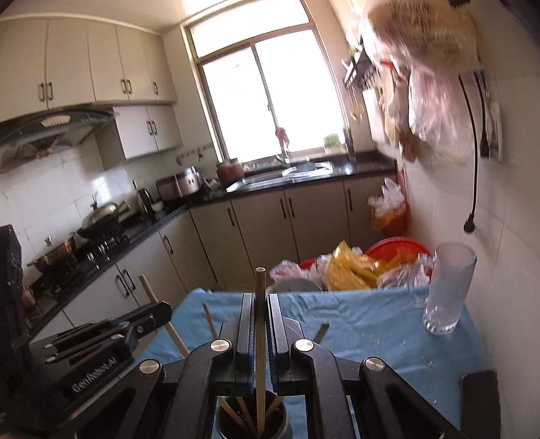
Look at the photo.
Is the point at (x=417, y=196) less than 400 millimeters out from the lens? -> no
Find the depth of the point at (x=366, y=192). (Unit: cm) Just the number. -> 126.2
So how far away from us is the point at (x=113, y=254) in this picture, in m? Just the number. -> 0.976
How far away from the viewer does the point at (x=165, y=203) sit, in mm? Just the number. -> 1701
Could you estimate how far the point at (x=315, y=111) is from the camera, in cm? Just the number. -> 173.4
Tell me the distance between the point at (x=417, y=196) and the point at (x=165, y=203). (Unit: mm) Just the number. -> 1721
